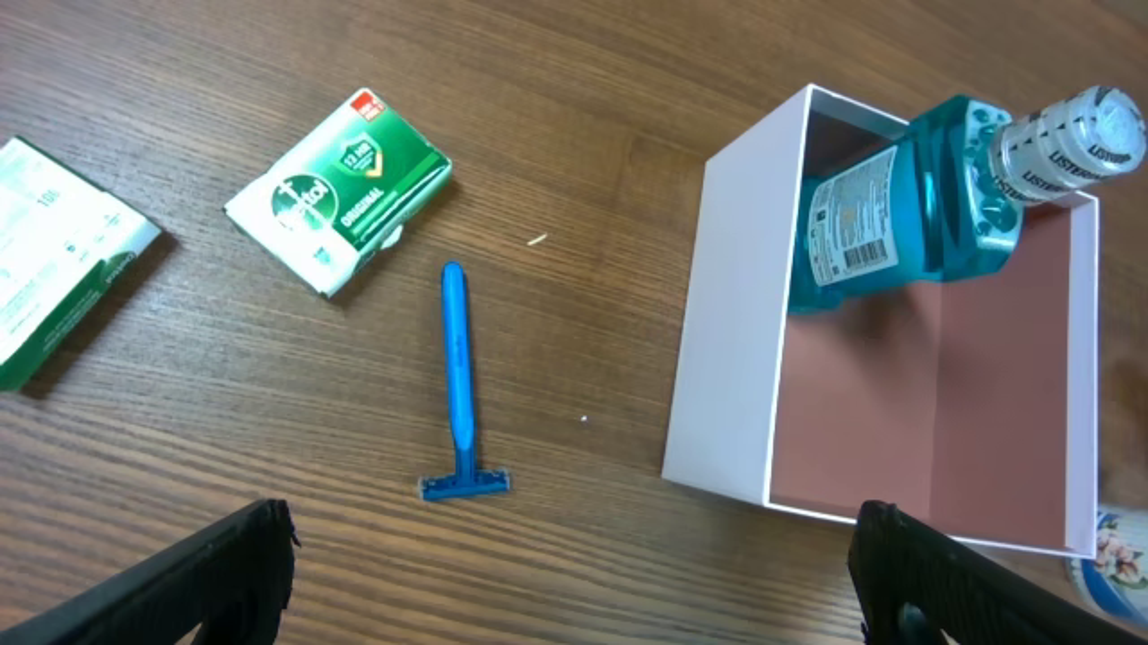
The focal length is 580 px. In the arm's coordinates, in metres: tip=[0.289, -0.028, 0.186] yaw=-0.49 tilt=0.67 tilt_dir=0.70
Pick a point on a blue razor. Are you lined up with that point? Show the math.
Blue razor: pixel (472, 482)
Going straight down, the gripper lands at: (455, 455)
Error right in the image: about 0.008 m
Error up in the image: about -0.013 m
Image right, in the arm's axes = (cos(yaw), sin(yaw)) = (cos(-0.49), sin(-0.49)) = (0.882, -0.471)
Image up, in the arm's axes = (-sin(yaw), cos(yaw)) = (0.471, 0.882)
Move = error right * image right + error up * image up = 0.008 * (0.882, -0.471) + (-0.013) * (0.471, 0.882) = (0.001, -0.015) m
Target = tip + move = (0.289, -0.028) + (0.001, -0.015) = (0.290, -0.043) m
Length of the move = sqrt(0.001^2 + (-0.015)^2) = 0.015 m
Lined up (within 0.02 m)? 0.015 < 0.02, so yes
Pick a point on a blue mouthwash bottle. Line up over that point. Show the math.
Blue mouthwash bottle: pixel (910, 217)
Going straight down, the gripper lands at: (455, 455)
Error right in the image: about 0.184 m
Error up in the image: about 0.107 m
Image right, in the arm's axes = (cos(yaw), sin(yaw)) = (cos(-0.49), sin(-0.49)) = (0.882, -0.471)
Image up, in the arm's axes = (-sin(yaw), cos(yaw)) = (0.471, 0.882)
Move = error right * image right + error up * image up = 0.184 * (0.882, -0.471) + 0.107 * (0.471, 0.882) = (0.213, 0.008) m
Target = tip + move = (0.289, -0.028) + (0.213, 0.008) = (0.502, -0.020) m
Length of the move = sqrt(0.213^2 + 0.008^2) = 0.213 m
Already lined up (within 0.02 m)? 0.213 >= 0.02, so no
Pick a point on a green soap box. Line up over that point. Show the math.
Green soap box: pixel (332, 199)
Going straight down, the gripper lands at: (455, 455)
Error right in the image: about -0.061 m
Error up in the image: about 0.112 m
Image right, in the arm's axes = (cos(yaw), sin(yaw)) = (cos(-0.49), sin(-0.49)) = (0.882, -0.471)
Image up, in the arm's axes = (-sin(yaw), cos(yaw)) = (0.471, 0.882)
Move = error right * image right + error up * image up = -0.061 * (0.882, -0.471) + 0.112 * (0.471, 0.882) = (-0.001, 0.128) m
Target = tip + move = (0.289, -0.028) + (-0.001, 0.128) = (0.288, 0.100) m
Length of the move = sqrt((-0.001)^2 + 0.128^2) = 0.128 m
Already lined up (within 0.02 m)? 0.128 >= 0.02, so no
